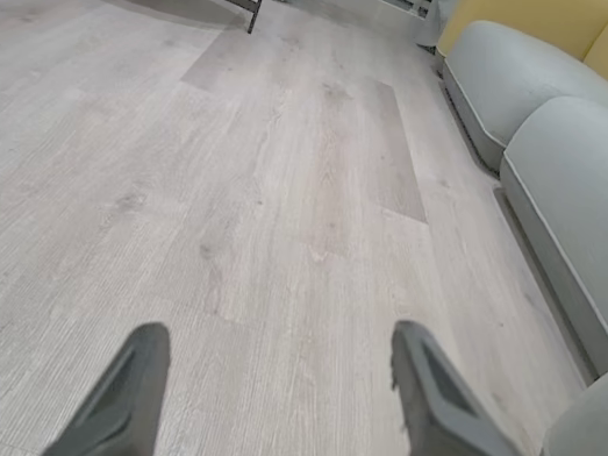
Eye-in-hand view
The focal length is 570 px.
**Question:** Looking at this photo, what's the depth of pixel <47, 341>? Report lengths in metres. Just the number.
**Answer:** 0.71

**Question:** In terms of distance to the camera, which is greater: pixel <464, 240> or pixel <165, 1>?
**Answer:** pixel <165, 1>

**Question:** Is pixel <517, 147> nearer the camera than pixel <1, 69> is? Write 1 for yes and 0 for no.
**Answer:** 0

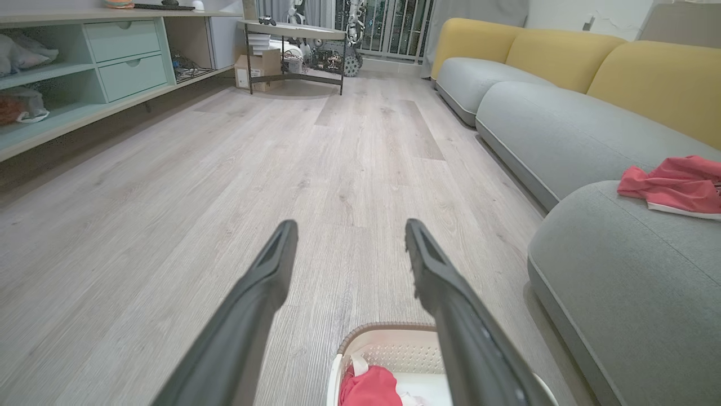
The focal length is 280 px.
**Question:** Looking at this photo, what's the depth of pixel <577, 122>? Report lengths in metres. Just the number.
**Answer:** 0.98

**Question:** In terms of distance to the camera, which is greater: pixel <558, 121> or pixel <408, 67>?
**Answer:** pixel <408, 67>

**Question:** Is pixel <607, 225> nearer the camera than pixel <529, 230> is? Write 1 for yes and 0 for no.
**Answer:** 1

